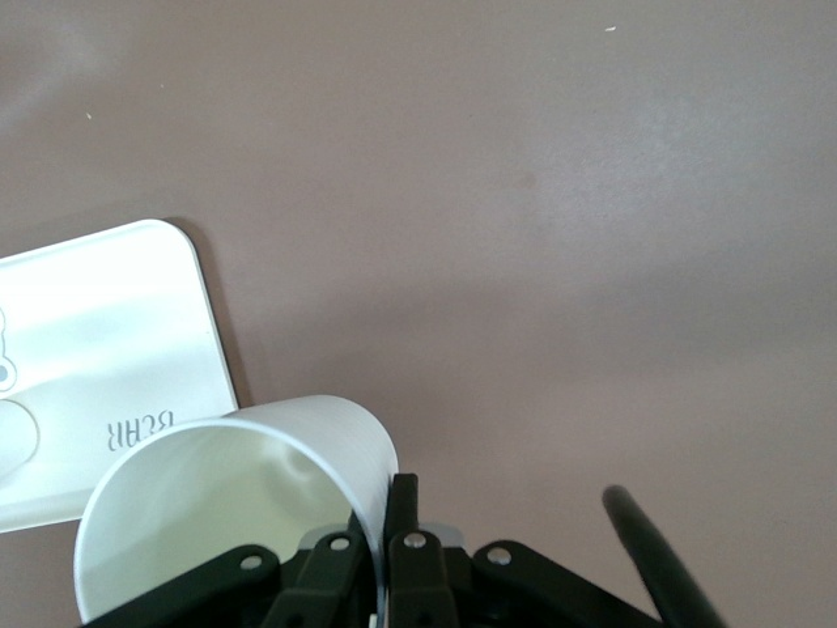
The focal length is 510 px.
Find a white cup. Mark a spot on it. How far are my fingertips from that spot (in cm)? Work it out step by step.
Where the fingertips would meet: pixel (388, 500), depth ≈ 16.4 cm
White cup: pixel (268, 474), depth ≈ 19.8 cm
Ahead = object depth − fingertip depth = 19.8 − 16.4 = 3.4 cm
Right of the fingertips ≈ -4.9 cm
Down from the fingertips ≈ 0.2 cm
Total distance = √(ahead² + right² + down²) = √(3.4² + (-4.9)² + 0.2²) = 6.0 cm
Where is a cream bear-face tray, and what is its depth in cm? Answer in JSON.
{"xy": [111, 356], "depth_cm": 40.4}
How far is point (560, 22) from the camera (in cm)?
33.2
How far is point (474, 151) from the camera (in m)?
0.350
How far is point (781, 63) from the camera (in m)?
0.319
